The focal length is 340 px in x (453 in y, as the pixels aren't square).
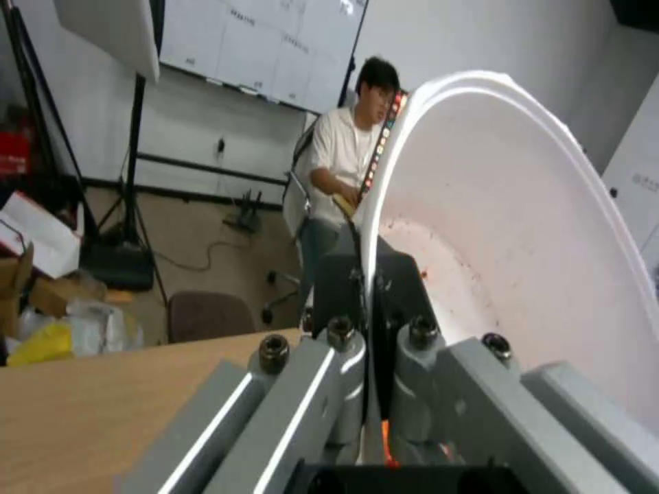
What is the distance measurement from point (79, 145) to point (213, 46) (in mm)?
1059

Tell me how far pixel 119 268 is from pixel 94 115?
1030mm

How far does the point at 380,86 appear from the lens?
1.880 m

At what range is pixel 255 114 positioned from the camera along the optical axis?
9.278ft

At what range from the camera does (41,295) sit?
139.7cm

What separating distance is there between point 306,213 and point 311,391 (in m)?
1.884

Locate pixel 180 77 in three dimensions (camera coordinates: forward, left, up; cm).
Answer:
(241.0, 106.0, 93.1)

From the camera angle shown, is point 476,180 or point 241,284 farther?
point 241,284

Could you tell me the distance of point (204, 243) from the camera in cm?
252.5

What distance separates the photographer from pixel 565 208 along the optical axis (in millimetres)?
209

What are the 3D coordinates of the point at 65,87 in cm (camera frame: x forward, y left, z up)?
(212.6, 167.7, 77.9)

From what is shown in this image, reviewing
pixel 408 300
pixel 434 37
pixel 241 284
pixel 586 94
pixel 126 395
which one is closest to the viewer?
pixel 408 300

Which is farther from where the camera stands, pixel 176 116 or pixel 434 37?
pixel 434 37

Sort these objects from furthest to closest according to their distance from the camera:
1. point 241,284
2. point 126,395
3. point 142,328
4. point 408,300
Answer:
1. point 241,284
2. point 142,328
3. point 126,395
4. point 408,300

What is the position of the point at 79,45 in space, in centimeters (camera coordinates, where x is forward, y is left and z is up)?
(207.2, 154.9, 95.5)

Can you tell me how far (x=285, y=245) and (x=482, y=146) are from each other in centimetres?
285.6

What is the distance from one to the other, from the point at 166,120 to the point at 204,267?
0.897 m

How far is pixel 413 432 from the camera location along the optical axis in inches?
3.66

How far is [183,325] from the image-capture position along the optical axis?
1128 millimetres

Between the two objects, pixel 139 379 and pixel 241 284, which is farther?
pixel 241 284

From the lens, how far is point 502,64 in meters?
3.777

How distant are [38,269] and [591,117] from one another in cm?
597.2

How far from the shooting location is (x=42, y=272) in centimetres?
140.3
